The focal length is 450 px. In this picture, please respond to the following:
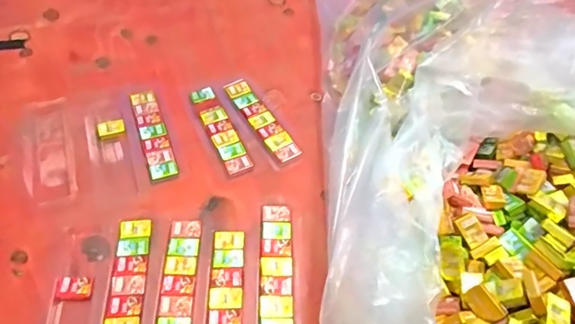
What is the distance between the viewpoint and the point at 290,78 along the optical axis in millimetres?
539

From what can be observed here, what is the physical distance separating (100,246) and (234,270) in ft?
0.389

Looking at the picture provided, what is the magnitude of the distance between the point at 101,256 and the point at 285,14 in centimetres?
40.2

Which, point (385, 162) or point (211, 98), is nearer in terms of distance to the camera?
point (385, 162)

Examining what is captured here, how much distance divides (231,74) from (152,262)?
0.843ft

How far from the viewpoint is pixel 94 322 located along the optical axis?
349 millimetres

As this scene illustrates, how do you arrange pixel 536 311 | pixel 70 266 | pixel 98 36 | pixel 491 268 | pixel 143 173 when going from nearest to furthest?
pixel 536 311
pixel 491 268
pixel 70 266
pixel 143 173
pixel 98 36

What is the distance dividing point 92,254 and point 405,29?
39.1 centimetres

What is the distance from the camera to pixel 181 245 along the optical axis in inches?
15.22

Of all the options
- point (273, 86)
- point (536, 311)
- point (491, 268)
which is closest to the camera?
point (536, 311)

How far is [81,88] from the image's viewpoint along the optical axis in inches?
20.19

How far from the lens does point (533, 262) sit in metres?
0.331

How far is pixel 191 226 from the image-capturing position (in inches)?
15.75

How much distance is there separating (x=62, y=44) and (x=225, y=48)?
201mm

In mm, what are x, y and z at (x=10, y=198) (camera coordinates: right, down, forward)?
(-260, 34, 425)

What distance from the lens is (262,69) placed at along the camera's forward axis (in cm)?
54.8

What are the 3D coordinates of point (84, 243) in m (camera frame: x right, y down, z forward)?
(-0.176, 0.070, 0.390)

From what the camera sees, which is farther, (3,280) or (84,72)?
(84,72)

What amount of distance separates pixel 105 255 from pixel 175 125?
0.166 m

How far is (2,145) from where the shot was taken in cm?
45.5

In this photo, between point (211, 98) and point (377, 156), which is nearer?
point (377, 156)

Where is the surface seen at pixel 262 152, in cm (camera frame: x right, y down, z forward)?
(-2.6, -1.0, 45.8)

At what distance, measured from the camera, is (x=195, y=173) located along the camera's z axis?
44.0cm
